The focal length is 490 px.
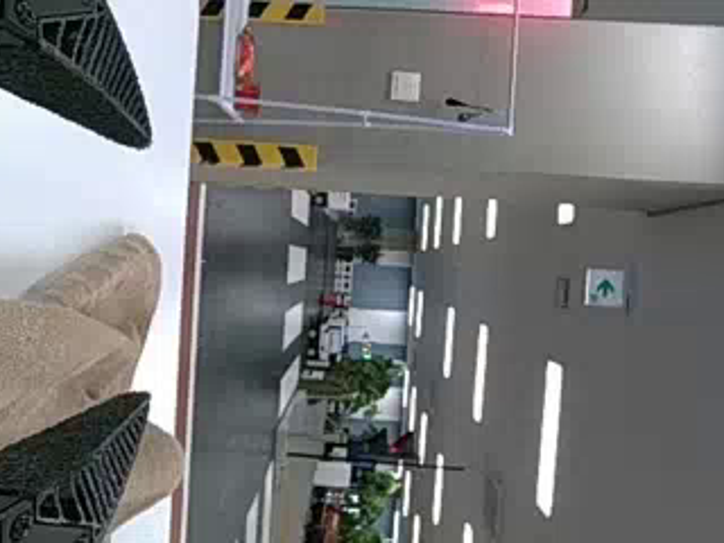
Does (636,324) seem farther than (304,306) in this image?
No

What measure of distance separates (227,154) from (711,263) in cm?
232.8

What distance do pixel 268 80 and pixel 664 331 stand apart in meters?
2.444

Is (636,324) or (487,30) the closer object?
(487,30)

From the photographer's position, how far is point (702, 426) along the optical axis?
7.807 feet

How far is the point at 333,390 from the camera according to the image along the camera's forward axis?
28.276 feet

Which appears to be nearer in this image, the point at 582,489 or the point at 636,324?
the point at 636,324

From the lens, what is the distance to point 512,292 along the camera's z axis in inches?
214.25

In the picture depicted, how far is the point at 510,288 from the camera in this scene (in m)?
5.511

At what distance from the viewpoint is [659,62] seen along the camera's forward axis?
2.111 m

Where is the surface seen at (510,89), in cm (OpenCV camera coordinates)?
(58.4, -72.1, 195.1)

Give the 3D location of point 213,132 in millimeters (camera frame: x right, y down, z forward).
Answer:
(-649, -609, 2113)

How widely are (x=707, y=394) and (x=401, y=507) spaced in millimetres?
8811

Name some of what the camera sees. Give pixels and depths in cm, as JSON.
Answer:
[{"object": "towel", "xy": [21, 349], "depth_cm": 25.9}]

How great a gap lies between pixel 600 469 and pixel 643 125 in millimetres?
2299

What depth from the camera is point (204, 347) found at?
333.2cm

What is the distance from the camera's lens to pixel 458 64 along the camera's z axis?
6.954 feet

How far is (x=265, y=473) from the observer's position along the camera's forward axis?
19.230 ft
